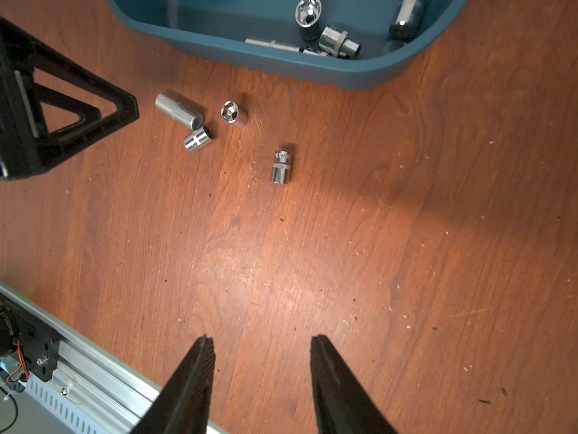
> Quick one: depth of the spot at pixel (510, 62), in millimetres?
173 millimetres
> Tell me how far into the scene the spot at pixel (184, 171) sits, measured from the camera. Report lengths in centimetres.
23.8 centimetres
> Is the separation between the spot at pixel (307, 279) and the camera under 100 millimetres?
No
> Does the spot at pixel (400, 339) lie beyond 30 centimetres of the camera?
No
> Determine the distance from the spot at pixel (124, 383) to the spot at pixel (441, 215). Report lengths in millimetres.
380 millimetres
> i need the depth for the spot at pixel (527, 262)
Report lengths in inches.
7.1 inches
